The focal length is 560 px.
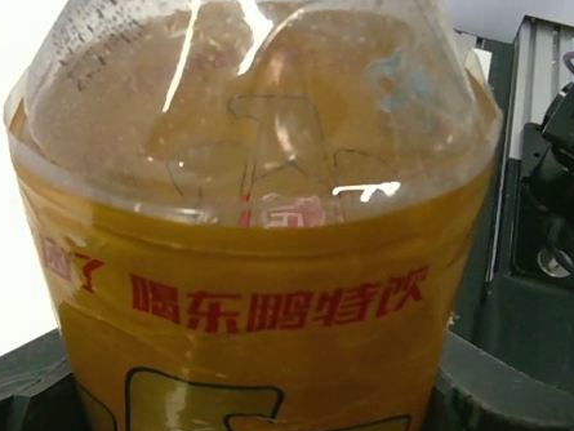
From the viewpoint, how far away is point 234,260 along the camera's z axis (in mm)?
55

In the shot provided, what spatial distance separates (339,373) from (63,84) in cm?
4.5

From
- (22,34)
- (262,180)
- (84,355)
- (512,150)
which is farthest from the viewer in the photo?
(22,34)

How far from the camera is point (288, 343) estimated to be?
0.200 feet

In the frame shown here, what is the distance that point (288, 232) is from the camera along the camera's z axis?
0.173 ft

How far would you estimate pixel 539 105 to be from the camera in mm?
631

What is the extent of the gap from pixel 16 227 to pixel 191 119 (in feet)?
1.572

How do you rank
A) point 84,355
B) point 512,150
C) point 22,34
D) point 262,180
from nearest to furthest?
point 262,180, point 84,355, point 512,150, point 22,34

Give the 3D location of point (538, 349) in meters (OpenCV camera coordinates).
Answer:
(0.200, 0.106, 0.441)

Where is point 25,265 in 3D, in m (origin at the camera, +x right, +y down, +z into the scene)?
(-0.216, 0.041, 0.457)

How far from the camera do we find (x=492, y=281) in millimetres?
481

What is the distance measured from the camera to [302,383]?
6.5 centimetres

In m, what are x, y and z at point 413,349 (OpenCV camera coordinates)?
(0.016, 0.017, 0.070)

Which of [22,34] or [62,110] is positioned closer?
[62,110]

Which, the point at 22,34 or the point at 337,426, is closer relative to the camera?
the point at 337,426

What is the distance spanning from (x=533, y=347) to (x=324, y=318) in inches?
17.23

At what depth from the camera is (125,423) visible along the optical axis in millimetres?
77

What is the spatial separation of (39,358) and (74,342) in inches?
0.79

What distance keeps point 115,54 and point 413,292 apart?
0.042 meters

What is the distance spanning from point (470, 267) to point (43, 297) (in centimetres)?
35.9

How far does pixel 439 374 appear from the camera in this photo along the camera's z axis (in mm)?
86

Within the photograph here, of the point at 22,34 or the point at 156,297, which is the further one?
the point at 22,34

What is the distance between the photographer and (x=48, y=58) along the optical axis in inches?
2.57
